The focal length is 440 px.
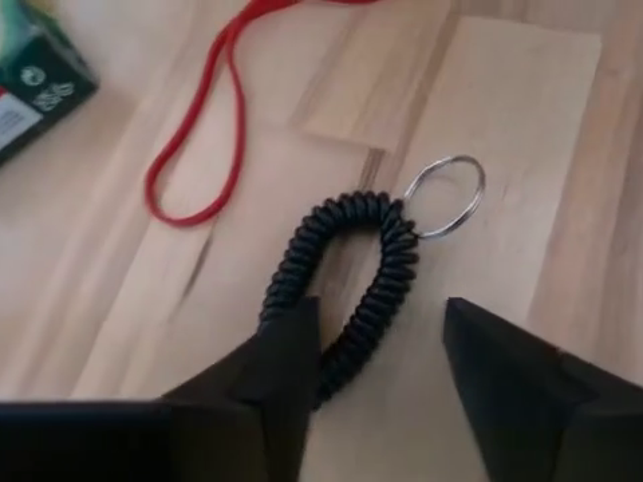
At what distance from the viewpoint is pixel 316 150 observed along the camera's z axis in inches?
4.77

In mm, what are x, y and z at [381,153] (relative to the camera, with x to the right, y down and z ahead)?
(16, -23, 116)

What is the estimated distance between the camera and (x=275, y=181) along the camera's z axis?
12.2 cm

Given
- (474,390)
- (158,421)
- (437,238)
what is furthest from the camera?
(437,238)

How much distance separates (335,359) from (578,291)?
0.190 feet

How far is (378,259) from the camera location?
0.359 feet

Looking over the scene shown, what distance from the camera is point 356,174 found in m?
0.116

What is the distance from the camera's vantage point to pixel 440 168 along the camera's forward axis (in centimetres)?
11.1

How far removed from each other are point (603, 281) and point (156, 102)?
13.6 centimetres

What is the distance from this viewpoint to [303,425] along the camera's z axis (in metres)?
0.087

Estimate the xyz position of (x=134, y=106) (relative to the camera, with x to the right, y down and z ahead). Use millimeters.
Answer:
(-59, -43, 142)

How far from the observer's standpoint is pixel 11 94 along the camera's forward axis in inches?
5.45

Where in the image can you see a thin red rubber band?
(204, 121)

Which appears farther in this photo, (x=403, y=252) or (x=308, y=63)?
(x=308, y=63)

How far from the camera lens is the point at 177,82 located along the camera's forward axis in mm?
140

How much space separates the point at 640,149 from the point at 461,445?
8.1cm

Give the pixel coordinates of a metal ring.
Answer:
(481, 186)

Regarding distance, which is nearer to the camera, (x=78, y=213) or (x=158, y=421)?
(x=158, y=421)
